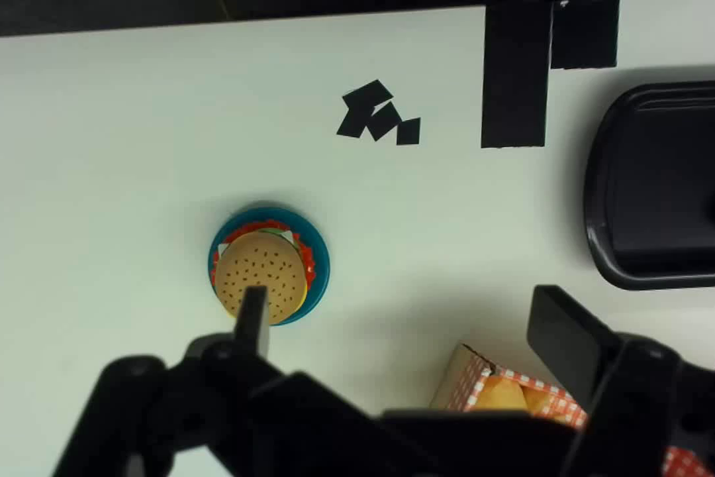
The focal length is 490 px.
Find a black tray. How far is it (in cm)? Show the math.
Position in the image: (664, 193)
Endpoints: (653, 83), (653, 289)
Size in the image = 289 − 83 = 206 px
Actual size ≈ 15.6 cm
Distance from the camera = focal length × actual size / size in the image = 490 × 15.6 / 206 = 37.1 cm
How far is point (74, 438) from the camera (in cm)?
8.9
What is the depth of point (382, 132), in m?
0.392
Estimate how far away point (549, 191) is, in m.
0.399
